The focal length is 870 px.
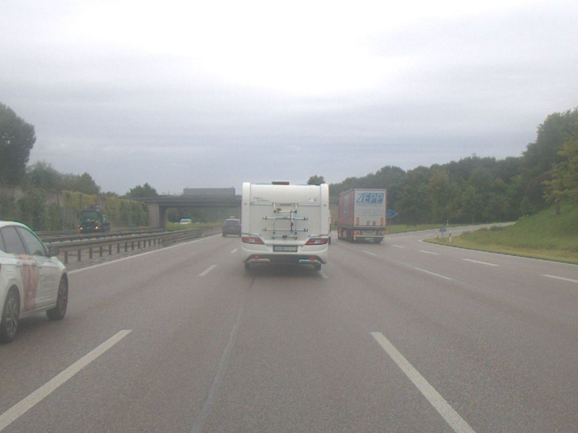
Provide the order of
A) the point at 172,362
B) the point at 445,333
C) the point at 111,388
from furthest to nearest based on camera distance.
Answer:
the point at 445,333
the point at 172,362
the point at 111,388

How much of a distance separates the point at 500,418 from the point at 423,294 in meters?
11.9

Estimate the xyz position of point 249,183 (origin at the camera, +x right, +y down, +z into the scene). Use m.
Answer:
(-1.06, -0.85, 23.25)

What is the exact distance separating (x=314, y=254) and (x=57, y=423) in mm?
16680

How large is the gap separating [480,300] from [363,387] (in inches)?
382

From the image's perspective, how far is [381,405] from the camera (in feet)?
23.7

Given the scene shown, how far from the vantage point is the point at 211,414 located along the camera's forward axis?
6841 mm

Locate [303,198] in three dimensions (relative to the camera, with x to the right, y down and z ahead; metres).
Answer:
(0.37, -0.45, 23.12)

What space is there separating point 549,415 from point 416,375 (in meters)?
1.86

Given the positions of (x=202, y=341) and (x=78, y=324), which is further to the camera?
(x=78, y=324)

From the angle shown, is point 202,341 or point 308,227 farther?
point 308,227

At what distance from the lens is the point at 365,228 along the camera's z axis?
213ft

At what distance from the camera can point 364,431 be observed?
20.8 ft

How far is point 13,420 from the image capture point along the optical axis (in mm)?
6612

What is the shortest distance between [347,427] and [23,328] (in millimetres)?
6176

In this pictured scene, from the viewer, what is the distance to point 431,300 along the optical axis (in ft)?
56.7

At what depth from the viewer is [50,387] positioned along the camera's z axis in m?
7.90

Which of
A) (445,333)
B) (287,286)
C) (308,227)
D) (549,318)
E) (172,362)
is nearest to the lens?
(172,362)

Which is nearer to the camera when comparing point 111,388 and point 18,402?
point 18,402

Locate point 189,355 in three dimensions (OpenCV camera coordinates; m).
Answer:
(-1.12, 1.50, 9.83)

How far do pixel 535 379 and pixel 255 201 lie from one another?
48.9 ft

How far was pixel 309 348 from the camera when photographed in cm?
1043

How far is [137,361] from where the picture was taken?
368 inches
